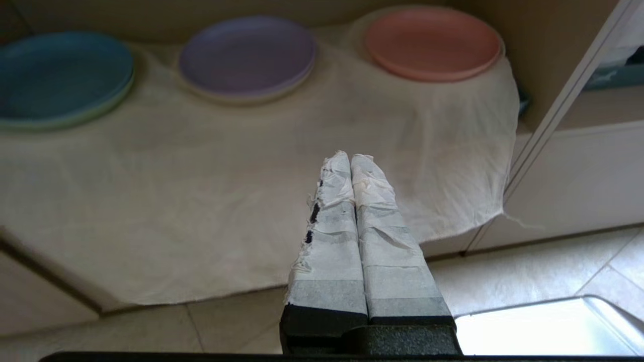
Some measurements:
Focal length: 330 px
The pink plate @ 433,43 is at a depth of 53.5 cm.
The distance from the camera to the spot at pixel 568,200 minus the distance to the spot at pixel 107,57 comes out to 16.2 cm.
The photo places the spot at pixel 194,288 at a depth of 45.0 cm.
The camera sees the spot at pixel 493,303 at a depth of 75.1 cm.
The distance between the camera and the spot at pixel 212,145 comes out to 42.4 cm.
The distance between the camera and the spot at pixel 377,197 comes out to 10.6 cm.
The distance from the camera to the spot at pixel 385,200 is 10.5 cm.
